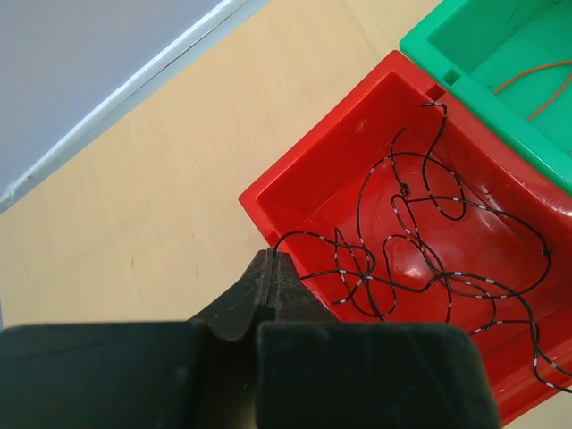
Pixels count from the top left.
The distance from the camera to the spot at x=228, y=36 comes out to 33.1 centimeters.
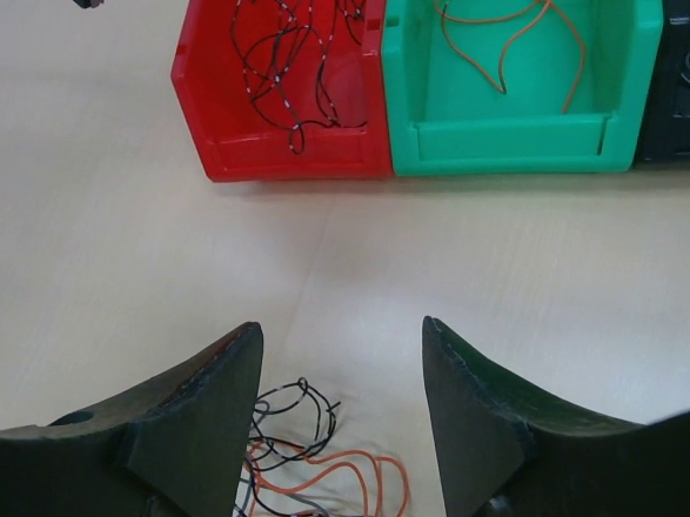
The distance from the camera to the spot at x=668, y=132 comes out to 21.1 centimeters.
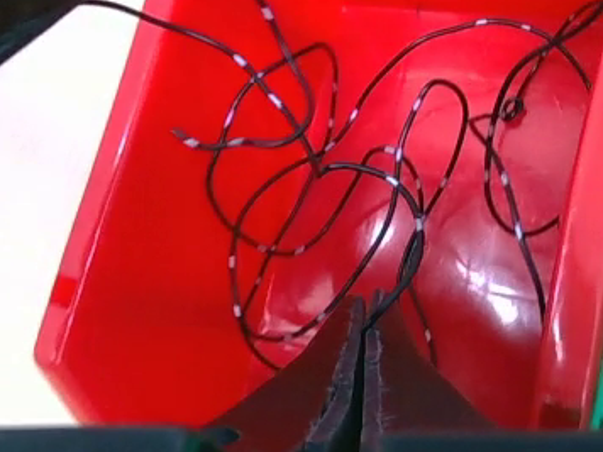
The distance from the camera to the spot at x=569, y=395 comes out to 10.6 centimeters.
